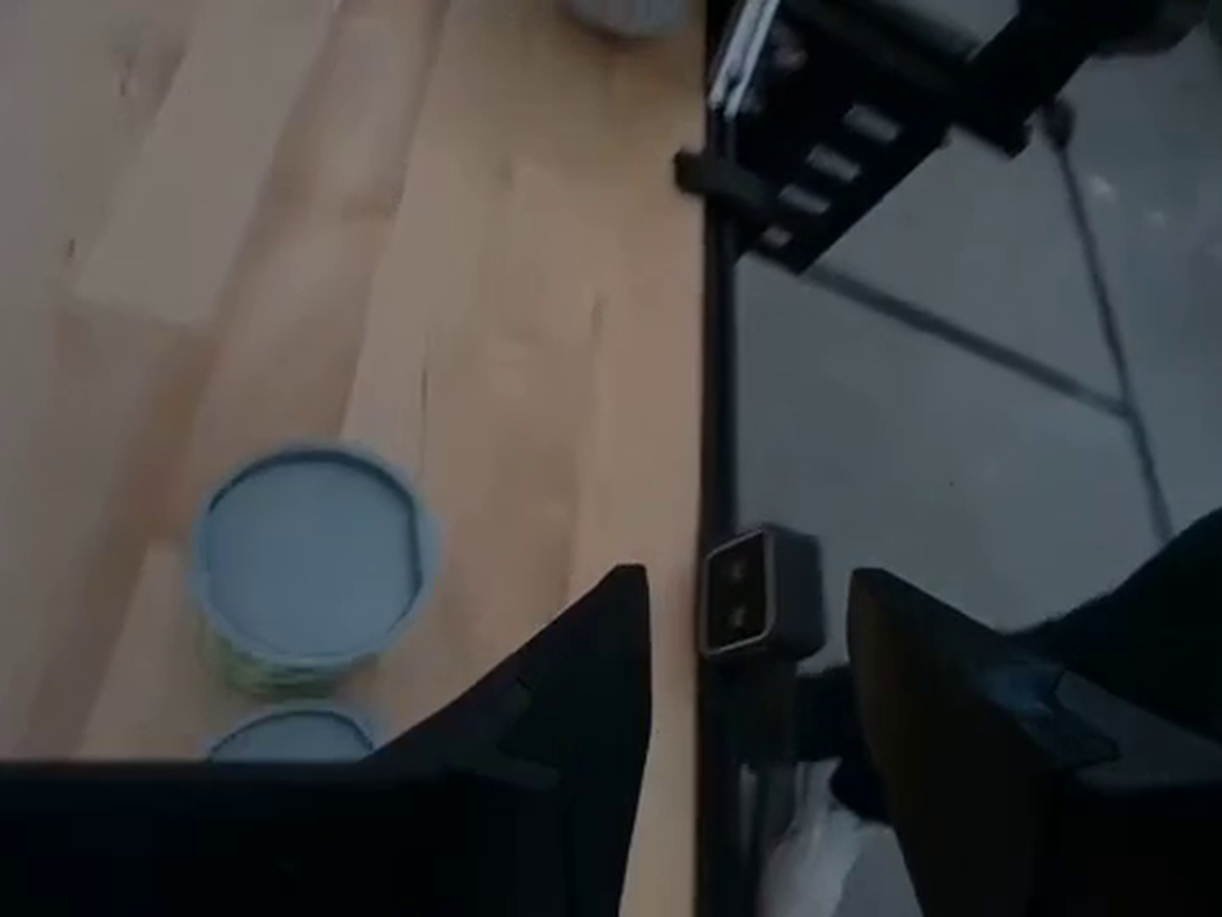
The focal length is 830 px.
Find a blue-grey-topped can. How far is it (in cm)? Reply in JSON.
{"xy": [314, 533], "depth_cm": 23.5}
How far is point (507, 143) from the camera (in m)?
0.403
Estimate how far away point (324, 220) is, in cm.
33.5
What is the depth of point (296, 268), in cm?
32.0
